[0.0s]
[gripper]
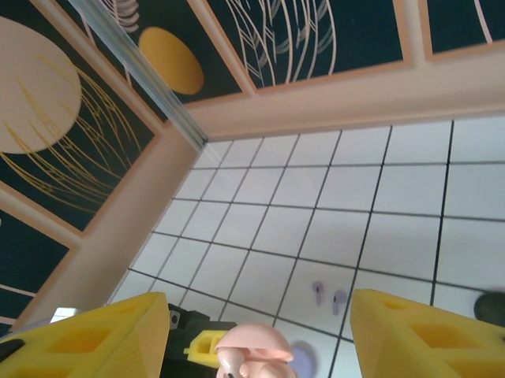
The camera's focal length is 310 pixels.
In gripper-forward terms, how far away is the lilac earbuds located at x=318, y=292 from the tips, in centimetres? 27.4
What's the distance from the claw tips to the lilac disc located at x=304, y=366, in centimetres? 37.5
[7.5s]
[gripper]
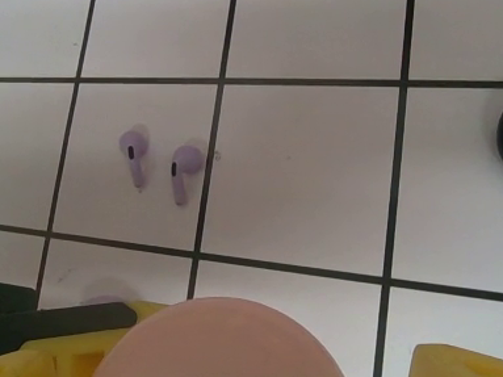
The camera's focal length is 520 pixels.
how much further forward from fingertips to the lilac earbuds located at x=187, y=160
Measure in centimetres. 19.6
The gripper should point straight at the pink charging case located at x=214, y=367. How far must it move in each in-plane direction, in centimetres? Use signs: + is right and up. [-0.3, +0.5]
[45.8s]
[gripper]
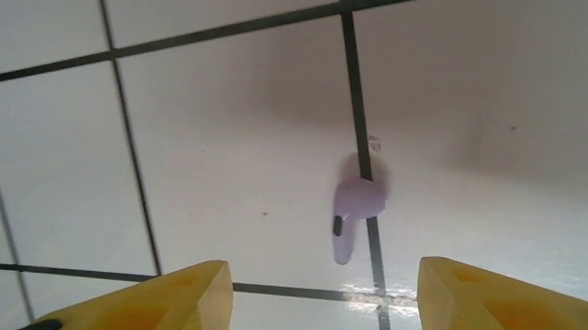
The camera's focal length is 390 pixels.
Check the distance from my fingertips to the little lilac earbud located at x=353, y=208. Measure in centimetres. 4.0
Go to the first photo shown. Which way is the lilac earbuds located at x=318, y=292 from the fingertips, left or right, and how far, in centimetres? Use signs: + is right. +9.4
